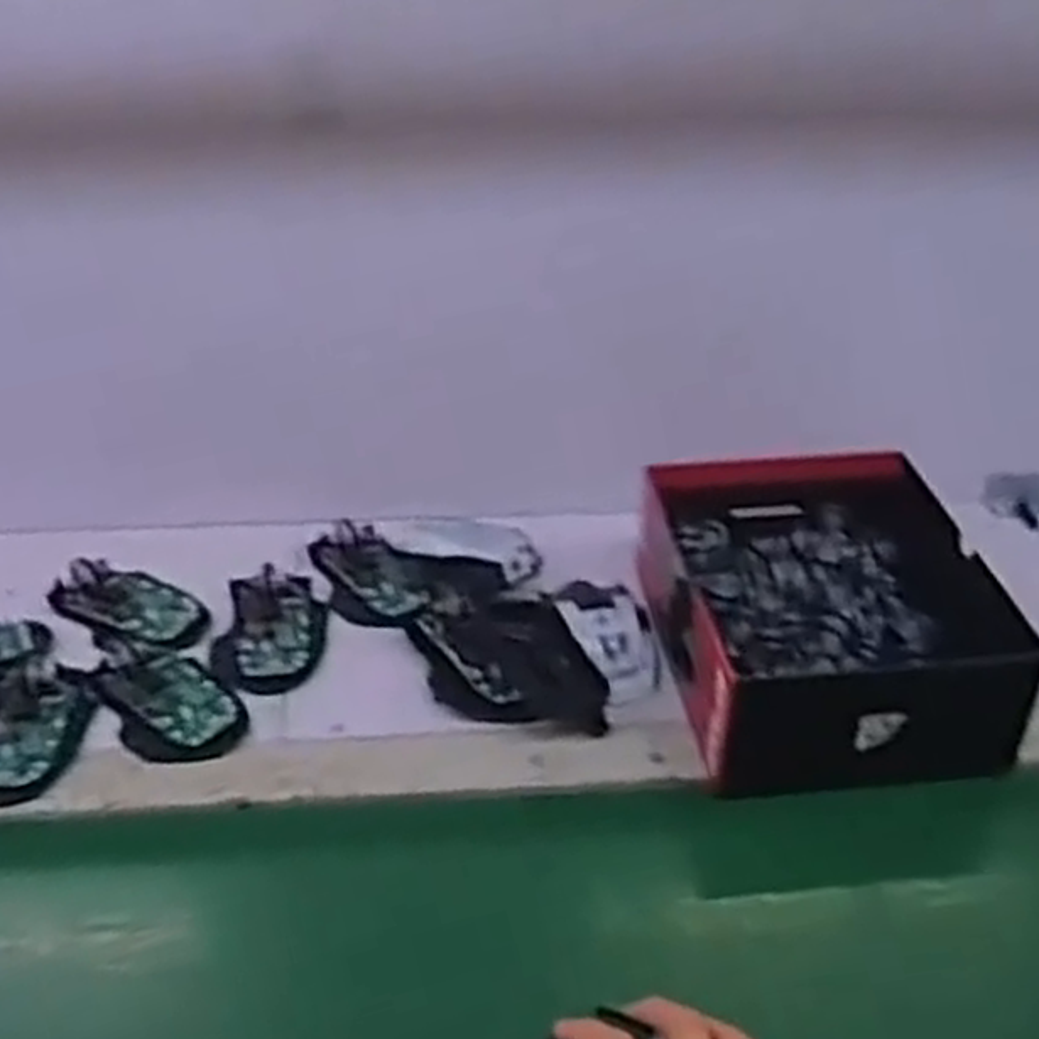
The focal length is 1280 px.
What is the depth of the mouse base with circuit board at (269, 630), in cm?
85.2
